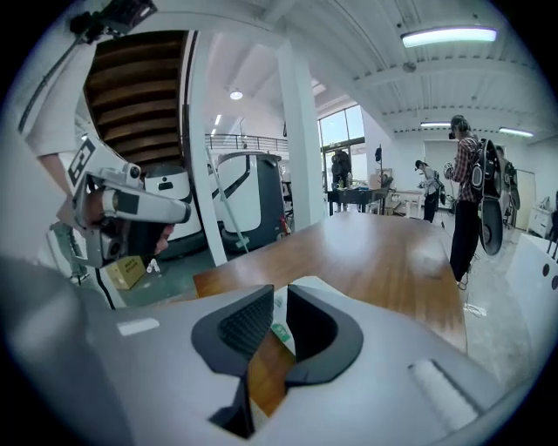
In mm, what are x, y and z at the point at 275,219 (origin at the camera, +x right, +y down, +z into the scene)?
(-61, -12, 1452)

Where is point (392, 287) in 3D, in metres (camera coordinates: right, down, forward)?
(0.243, 0.145, 0.215)

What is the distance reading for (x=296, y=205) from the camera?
129.0 centimetres

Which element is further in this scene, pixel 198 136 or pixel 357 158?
pixel 357 158

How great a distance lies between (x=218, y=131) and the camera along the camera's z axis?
17.934ft

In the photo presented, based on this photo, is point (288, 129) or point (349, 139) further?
point (349, 139)

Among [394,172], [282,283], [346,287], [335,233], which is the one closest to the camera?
[346,287]

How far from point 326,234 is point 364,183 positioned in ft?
19.735

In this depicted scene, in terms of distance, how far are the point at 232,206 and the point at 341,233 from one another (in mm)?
1061

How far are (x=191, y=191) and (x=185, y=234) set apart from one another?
557 millimetres

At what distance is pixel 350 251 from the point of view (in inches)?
15.57

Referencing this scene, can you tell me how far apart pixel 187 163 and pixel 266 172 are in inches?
70.46

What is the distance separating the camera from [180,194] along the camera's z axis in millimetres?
1275

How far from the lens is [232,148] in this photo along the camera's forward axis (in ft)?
19.565

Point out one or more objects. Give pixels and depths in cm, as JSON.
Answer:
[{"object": "pack", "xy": [282, 329], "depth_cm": 14.9}]

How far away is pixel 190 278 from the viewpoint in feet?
3.155

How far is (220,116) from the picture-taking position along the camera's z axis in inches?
203.39

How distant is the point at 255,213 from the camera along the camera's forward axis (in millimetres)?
1349
